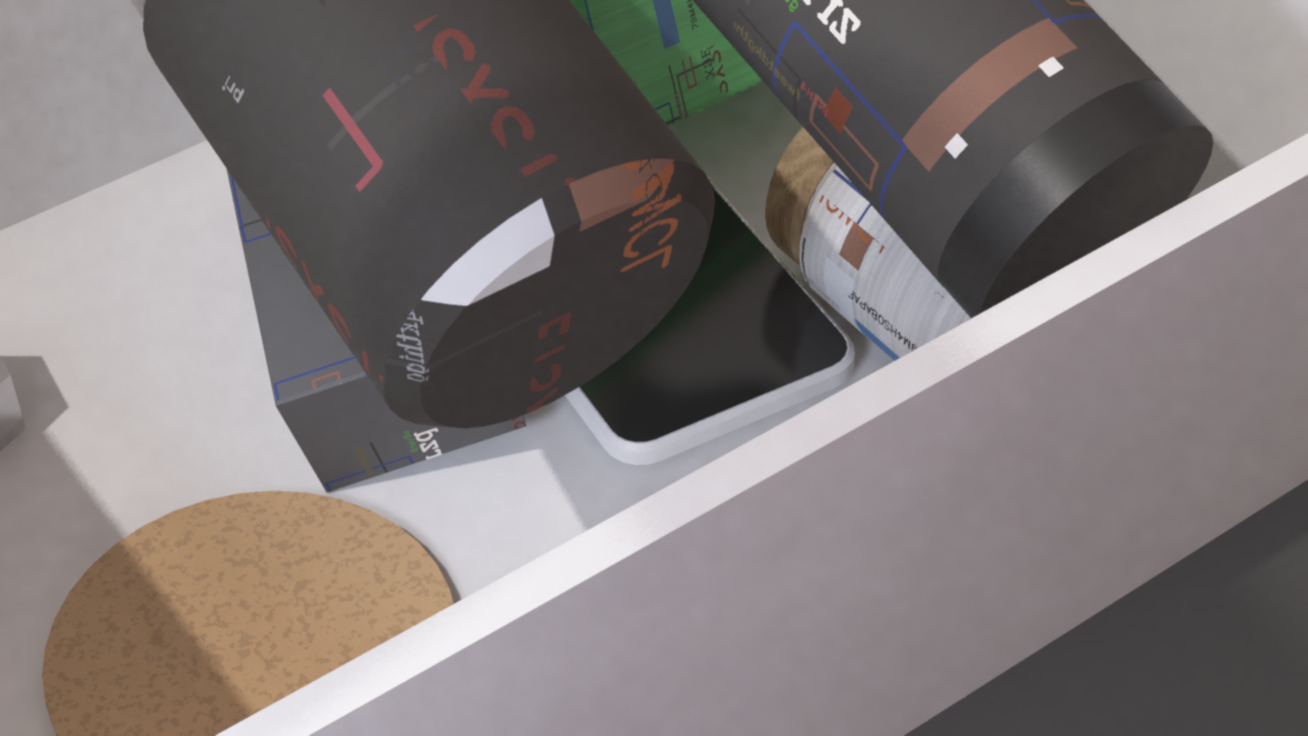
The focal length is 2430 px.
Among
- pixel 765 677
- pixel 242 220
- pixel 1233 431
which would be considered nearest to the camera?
pixel 765 677

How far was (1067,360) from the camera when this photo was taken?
51.8cm

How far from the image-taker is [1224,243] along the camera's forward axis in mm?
530

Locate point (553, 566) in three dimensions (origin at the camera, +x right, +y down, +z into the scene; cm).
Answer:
(-1.9, 3.7, 45.9)

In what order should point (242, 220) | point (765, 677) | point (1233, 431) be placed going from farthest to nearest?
point (242, 220)
point (1233, 431)
point (765, 677)

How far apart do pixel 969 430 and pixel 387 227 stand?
131mm

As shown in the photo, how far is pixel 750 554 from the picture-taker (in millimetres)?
487

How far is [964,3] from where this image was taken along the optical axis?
0.547 m

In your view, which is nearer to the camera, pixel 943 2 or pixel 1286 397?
pixel 943 2

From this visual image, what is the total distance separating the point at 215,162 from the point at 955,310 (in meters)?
0.241

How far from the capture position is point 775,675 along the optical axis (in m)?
0.522

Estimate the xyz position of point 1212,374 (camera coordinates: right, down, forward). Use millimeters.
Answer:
(129, 1, 564)

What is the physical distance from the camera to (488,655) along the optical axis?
1.481 ft

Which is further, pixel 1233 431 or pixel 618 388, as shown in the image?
pixel 618 388

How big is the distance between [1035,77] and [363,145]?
5.84 inches

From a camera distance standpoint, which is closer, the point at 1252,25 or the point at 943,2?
the point at 943,2

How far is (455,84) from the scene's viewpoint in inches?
20.56

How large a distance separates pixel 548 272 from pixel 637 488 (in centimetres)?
11.8

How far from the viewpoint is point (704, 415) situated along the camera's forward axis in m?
0.636

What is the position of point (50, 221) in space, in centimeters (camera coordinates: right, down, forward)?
(-17.5, -4.2, 70.5)

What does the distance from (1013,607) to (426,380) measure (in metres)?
0.150

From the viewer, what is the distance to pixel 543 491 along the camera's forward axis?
0.629 meters

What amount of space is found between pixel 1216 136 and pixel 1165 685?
0.174m
